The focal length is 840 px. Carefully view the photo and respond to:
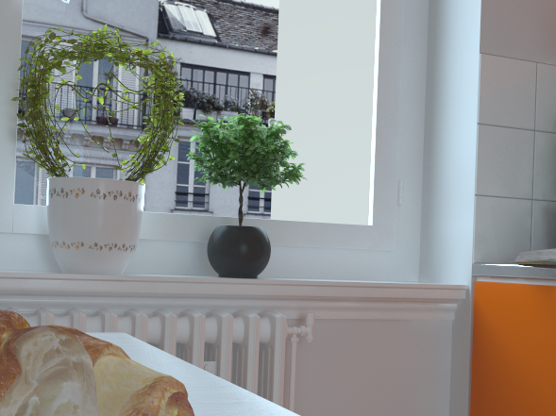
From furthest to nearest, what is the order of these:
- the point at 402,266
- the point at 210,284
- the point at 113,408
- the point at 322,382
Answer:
the point at 402,266 → the point at 322,382 → the point at 210,284 → the point at 113,408

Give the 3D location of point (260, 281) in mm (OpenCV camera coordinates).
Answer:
(-41, 172, 1953)

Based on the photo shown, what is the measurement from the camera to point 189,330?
73.0 inches

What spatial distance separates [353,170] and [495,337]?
607 millimetres

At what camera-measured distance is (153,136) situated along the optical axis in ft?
6.52

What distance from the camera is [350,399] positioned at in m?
2.10

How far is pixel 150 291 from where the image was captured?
1.87 meters

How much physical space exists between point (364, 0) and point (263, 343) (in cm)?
102

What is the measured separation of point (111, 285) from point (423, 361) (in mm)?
853

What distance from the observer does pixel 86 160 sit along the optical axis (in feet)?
6.75

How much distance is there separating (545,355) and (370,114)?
844 millimetres

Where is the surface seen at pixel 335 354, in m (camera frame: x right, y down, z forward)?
(0.15, 0.37, 2.09)

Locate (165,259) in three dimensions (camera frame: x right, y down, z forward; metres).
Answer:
(-0.28, 0.13, 2.13)

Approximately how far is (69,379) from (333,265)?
82.0 inches

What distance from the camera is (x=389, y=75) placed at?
2.36 meters

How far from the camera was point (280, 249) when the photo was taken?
2.24 meters

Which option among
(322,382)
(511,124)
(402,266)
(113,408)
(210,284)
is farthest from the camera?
(402,266)

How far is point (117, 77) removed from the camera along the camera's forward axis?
6.87 ft

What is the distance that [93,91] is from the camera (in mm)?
2071

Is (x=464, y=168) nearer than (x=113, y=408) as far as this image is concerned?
No

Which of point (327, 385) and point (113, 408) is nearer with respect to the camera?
point (113, 408)

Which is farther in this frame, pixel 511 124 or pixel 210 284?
pixel 511 124

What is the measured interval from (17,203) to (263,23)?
78 cm
